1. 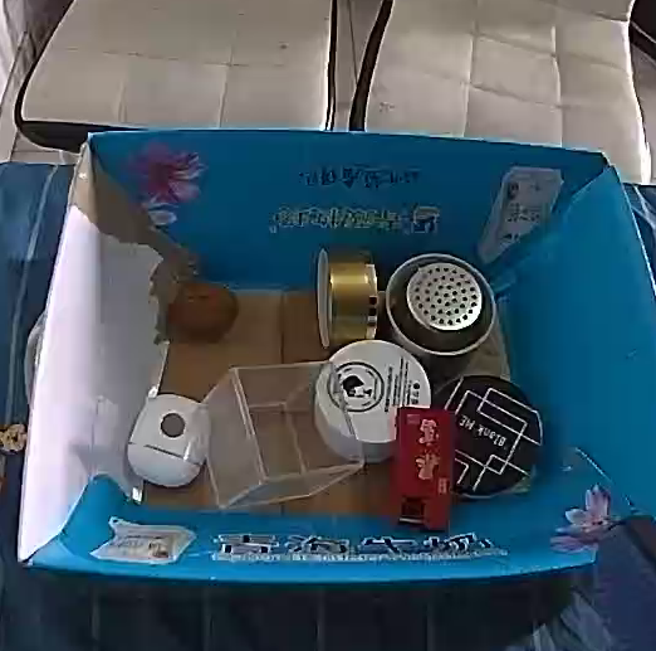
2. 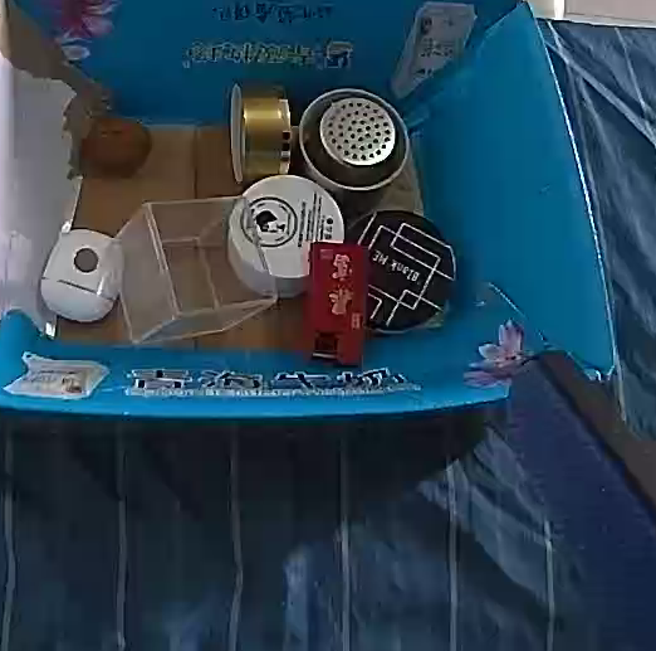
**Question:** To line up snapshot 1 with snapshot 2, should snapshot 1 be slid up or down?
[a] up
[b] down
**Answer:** [a]

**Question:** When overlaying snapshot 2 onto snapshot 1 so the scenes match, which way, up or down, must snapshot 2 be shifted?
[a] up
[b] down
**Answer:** [b]

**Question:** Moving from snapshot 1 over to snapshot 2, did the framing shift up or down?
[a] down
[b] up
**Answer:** [a]

